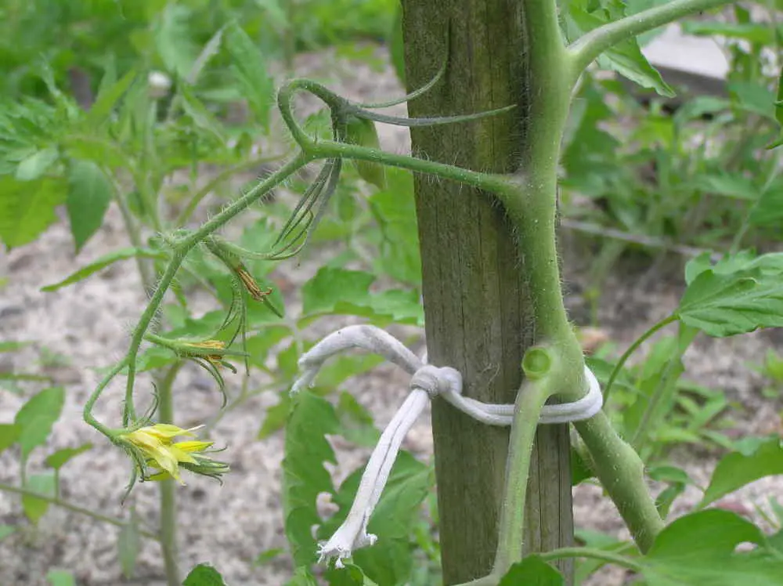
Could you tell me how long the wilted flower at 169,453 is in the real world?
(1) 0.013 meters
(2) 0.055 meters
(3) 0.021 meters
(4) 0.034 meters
(4) 0.034 meters
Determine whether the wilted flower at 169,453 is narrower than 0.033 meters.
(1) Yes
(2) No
(1) Yes
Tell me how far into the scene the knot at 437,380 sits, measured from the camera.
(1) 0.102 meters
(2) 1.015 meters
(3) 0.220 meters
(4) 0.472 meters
(4) 0.472 meters
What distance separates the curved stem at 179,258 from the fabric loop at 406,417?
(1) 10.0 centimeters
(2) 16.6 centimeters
(1) 10.0 centimeters
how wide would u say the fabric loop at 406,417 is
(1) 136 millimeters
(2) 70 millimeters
(2) 70 millimeters
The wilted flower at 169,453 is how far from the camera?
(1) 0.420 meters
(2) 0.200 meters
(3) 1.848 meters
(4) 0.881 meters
(1) 0.420 meters
